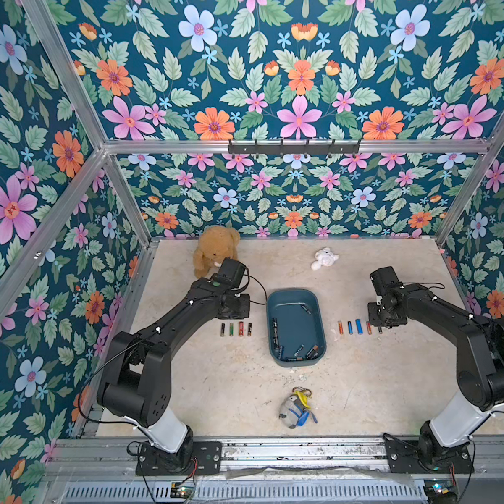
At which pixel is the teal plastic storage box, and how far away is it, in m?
(296, 328), 0.975 m
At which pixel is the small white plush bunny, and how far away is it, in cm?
(324, 257), 111.9 cm
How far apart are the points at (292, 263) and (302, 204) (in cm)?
22.2
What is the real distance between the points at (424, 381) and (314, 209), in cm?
67.6
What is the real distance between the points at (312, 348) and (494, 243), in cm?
66.3
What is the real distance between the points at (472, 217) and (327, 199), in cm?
50.9
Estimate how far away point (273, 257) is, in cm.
117.4
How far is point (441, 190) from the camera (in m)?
1.098
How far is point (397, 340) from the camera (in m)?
0.956
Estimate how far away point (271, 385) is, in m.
0.873
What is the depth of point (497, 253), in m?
0.961
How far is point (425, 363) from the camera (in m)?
0.925
